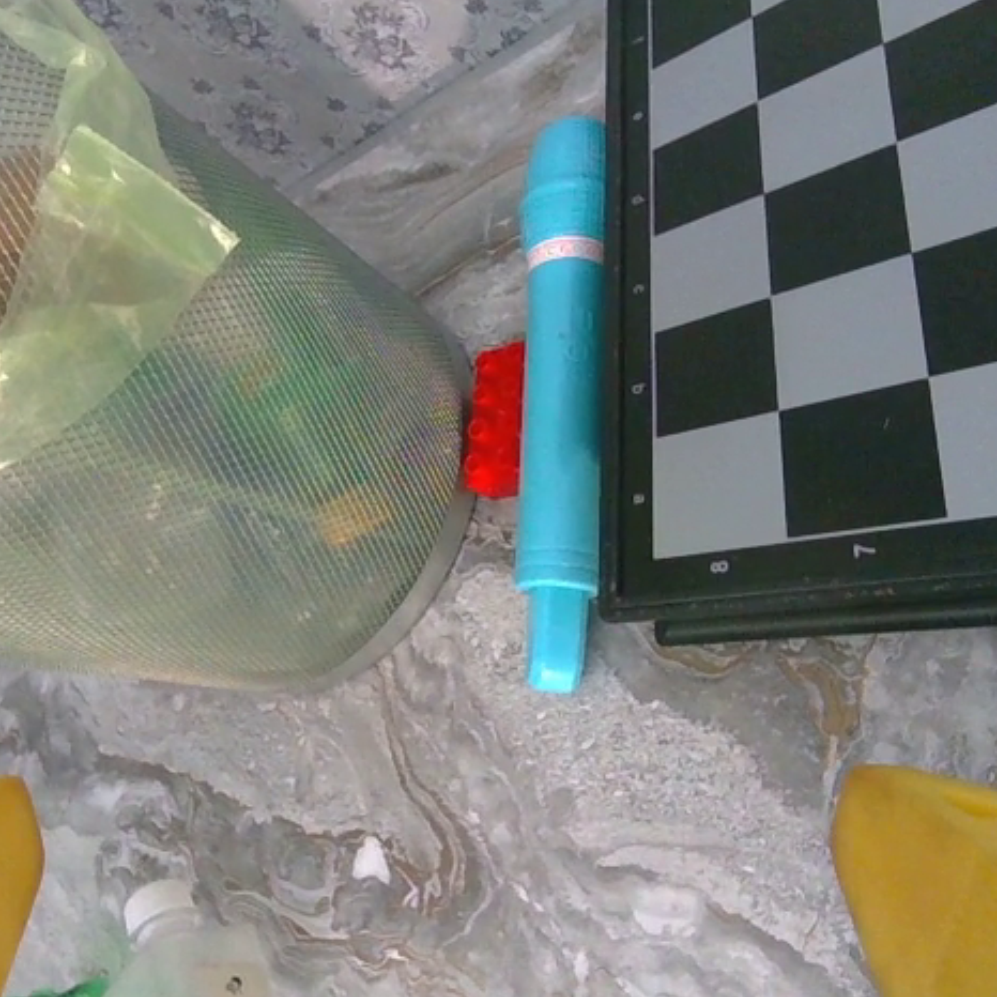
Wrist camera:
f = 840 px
The teal tube stays where it is. Does the checkerboard @ (861,244) need to be moved left or right to reach it? Return JSON.

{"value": "left"}

Quick check: if the gripper pushes 8.5 centimetres straight ahead, do the fingertips go beyond the checkerboard @ (861,244)? Return JSON.

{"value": false}

